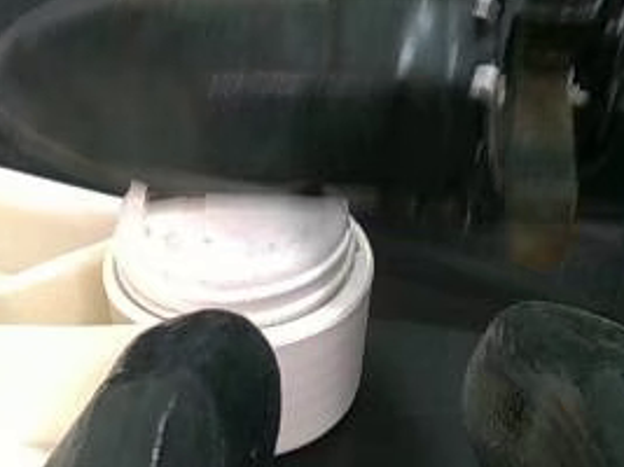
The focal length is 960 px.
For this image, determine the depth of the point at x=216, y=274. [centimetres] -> approx. 15 cm
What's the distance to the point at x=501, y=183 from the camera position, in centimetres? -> approx. 12 cm
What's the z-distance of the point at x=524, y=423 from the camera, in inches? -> approx. 3 in
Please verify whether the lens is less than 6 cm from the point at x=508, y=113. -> no
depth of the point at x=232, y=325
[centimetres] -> approx. 9 cm
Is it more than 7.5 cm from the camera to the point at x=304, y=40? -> yes
